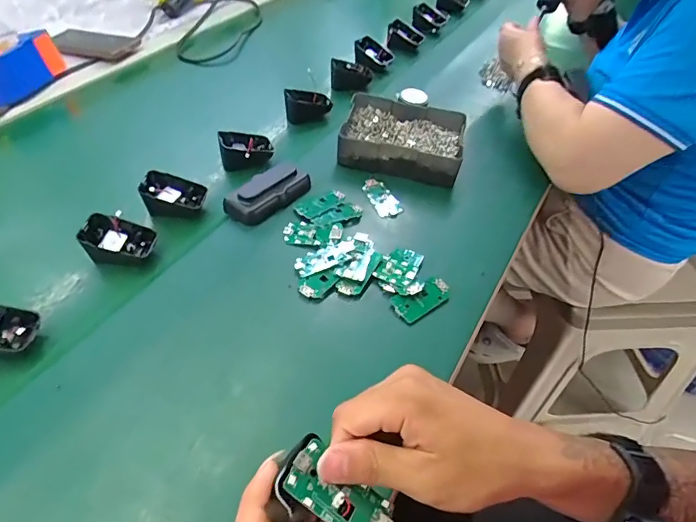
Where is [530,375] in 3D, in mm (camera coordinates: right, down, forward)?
(389, 243, 983)

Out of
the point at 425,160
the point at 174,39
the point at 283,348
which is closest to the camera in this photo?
the point at 283,348

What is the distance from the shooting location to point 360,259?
1.597 ft

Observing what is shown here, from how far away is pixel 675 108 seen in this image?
0.511 m

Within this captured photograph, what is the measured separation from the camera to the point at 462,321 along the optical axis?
0.454 metres

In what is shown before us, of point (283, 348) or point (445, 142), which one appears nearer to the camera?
point (283, 348)

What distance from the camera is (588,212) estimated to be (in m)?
0.715

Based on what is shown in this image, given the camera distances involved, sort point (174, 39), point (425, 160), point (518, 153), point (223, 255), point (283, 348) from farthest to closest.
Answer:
point (174, 39)
point (518, 153)
point (425, 160)
point (223, 255)
point (283, 348)

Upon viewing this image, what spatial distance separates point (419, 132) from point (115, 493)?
0.532 m

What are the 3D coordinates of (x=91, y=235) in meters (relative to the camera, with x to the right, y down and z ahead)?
(-0.259, -0.026, 0.468)

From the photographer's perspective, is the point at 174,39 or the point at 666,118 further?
the point at 174,39

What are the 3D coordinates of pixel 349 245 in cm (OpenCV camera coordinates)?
(0.2, -1.7, 49.4)

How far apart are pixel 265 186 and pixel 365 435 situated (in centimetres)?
35.3

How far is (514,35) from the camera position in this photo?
2.402 ft

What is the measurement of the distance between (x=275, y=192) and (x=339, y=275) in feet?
0.447

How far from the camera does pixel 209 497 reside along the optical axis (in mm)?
340

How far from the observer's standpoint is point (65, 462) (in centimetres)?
34.9

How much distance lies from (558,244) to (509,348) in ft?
1.218

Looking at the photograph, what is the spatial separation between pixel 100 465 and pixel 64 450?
3.3 cm

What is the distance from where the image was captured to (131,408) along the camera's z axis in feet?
1.241

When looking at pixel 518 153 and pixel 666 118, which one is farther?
pixel 518 153

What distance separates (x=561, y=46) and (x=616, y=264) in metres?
0.472

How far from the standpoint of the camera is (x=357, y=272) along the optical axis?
18.78 inches
